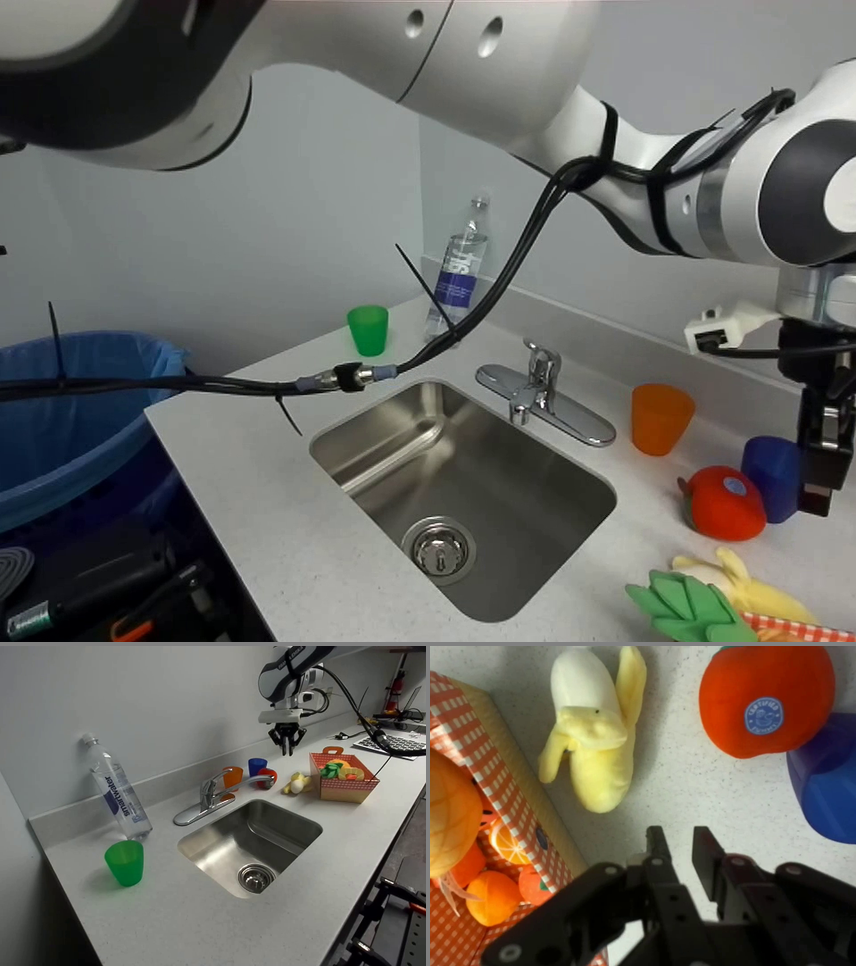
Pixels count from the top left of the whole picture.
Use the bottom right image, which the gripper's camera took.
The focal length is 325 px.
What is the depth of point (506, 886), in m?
0.339
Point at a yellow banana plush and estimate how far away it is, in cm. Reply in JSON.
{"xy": [602, 775], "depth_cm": 23.6}
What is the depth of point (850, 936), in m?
0.101
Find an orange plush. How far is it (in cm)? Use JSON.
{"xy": [493, 898], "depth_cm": 32.9}
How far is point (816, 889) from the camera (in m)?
0.109
